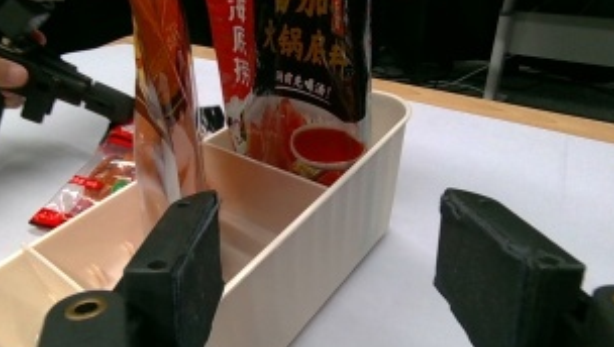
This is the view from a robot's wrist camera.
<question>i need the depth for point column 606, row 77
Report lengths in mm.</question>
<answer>1888 millimetres.</answer>
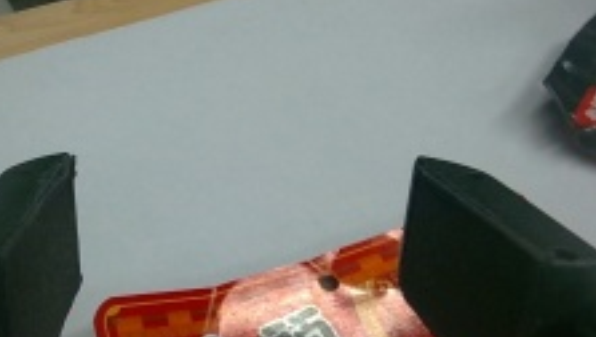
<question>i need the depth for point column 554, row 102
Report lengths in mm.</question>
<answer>347 millimetres.</answer>
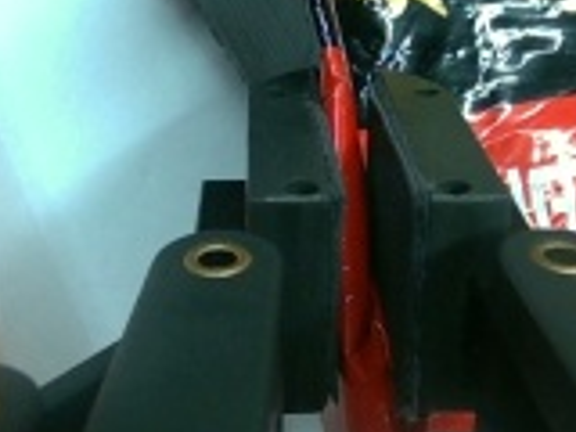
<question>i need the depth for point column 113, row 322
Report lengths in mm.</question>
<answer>111 millimetres.</answer>
